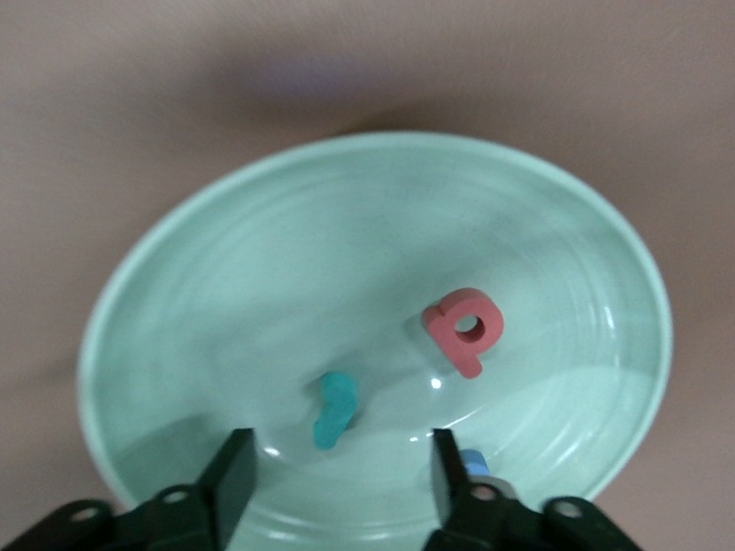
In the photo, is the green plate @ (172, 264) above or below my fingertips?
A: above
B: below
A
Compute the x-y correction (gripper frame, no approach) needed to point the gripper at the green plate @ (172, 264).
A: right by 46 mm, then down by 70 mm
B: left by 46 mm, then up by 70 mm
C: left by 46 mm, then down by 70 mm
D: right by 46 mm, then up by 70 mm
B
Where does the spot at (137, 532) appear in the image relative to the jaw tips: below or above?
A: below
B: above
A
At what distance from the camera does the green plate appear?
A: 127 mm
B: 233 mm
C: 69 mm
A
